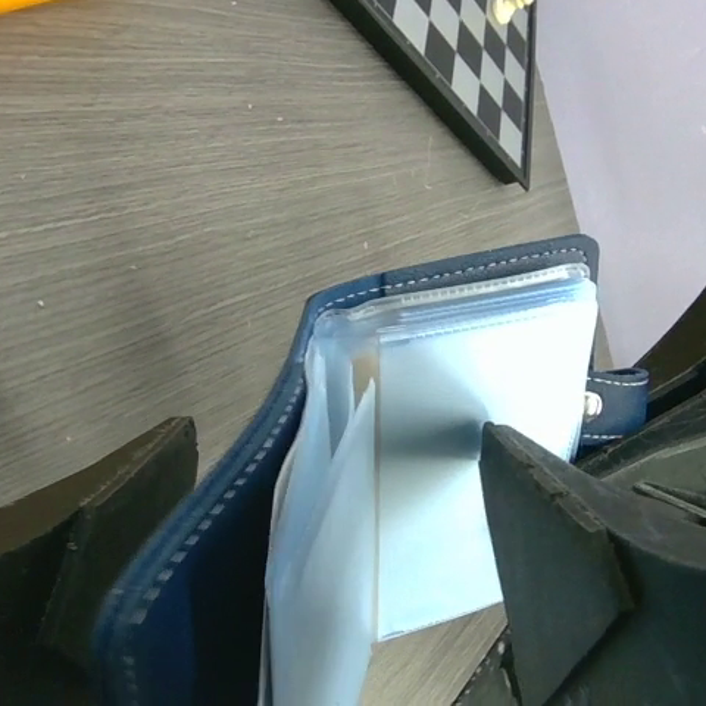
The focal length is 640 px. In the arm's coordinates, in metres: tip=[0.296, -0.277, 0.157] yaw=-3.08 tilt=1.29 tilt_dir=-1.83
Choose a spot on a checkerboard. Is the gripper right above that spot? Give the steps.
Checkerboard: at (462, 58)
Where the gripper would land: (333, 432)
Offset right in the image ≈ 0.252 m
Offset up in the image ≈ 0.329 m
Image right, in the arm's axes = (cos(yaw), sin(yaw)) = (cos(-3.08), sin(-3.08)) = (-0.998, -0.062)
Image up, in the arm's axes = (-sin(yaw), cos(yaw)) = (0.062, -0.998)
Move = offset right · image right + offset up · image up = 0.252 · (-0.998, -0.062) + 0.329 · (0.062, -0.998) = (-0.231, -0.344) m
Target = tip + move = (0.296, -0.277) + (-0.231, -0.344) = (0.065, -0.621) m
Distance to move = √((-0.231)² + (-0.344)²) = 0.414 m
Lined up (within 0.02 m)? 0.414 ≥ 0.02, so no
